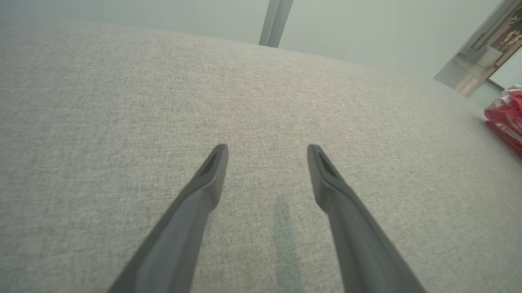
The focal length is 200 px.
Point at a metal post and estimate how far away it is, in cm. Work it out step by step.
Pixel: (277, 20)
Opposite edges: (264, 19), (285, 24)
Apparent span = sqrt((285 - 264)^2 + (24 - 19)^2) = 22 px
Physical span ≈ 6.7 cm
Distance from the camera = focal length * physical span / apparent span = 200 * 6.7 / 22 = 60.9 cm
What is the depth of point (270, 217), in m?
0.120
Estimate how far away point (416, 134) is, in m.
0.233
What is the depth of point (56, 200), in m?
0.096
